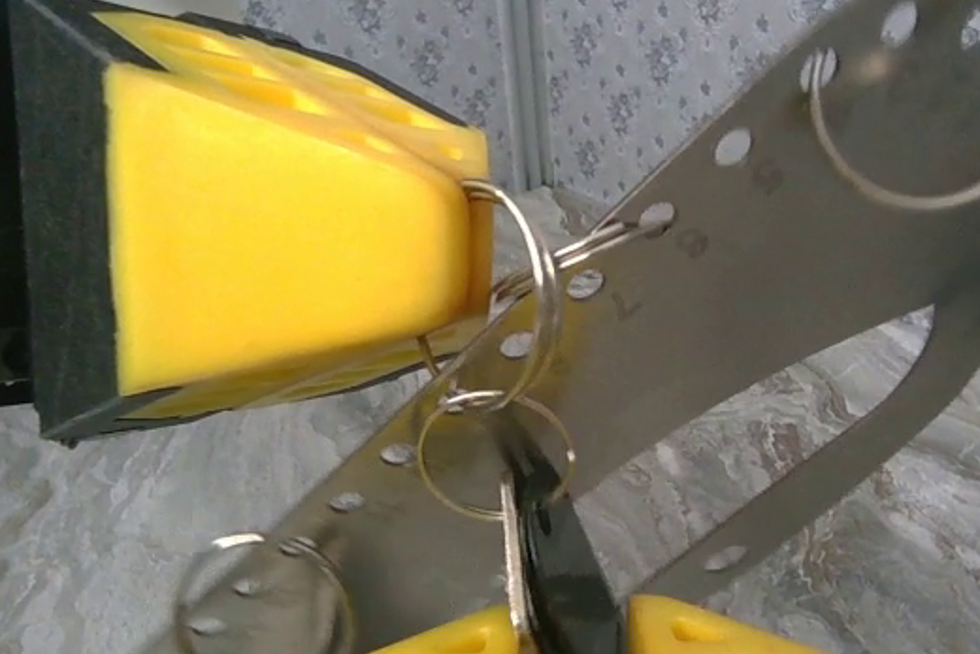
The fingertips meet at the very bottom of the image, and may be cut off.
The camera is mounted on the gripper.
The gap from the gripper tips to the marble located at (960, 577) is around 39 cm.
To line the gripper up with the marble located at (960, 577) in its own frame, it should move 22 cm right and 21 cm down.
